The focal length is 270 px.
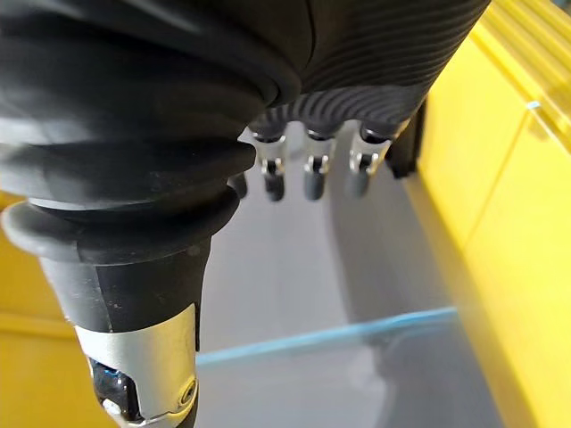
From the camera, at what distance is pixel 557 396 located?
207 millimetres

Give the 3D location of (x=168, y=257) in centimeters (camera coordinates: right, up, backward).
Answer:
(-2.6, -0.7, -6.4)

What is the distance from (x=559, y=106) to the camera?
17.2 cm

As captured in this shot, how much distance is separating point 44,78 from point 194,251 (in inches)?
1.69

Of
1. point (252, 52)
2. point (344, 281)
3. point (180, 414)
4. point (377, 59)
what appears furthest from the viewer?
point (344, 281)

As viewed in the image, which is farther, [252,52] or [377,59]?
[377,59]

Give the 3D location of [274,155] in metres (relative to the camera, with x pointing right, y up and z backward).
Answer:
(-0.002, 0.041, -0.159)

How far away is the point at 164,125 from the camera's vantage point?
0.048 m

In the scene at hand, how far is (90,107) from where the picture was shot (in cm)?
4.1

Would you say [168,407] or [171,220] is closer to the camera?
[171,220]

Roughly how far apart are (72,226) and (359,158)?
0.142 m

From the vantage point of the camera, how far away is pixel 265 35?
50 mm

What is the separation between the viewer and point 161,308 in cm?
7.3

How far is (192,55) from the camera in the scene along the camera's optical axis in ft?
0.150

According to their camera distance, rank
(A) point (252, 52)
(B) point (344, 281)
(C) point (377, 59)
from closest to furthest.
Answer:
1. (A) point (252, 52)
2. (C) point (377, 59)
3. (B) point (344, 281)

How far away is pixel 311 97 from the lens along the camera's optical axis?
86 millimetres

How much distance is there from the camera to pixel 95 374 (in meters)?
0.081

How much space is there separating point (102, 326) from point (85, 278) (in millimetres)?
17

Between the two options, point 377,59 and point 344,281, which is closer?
point 377,59

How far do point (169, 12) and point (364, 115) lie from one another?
78mm

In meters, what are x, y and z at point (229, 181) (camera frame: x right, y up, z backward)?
(-0.020, 0.018, -0.111)

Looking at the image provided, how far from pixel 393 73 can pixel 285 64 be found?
1.53 inches

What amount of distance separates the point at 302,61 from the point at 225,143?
0.026 meters
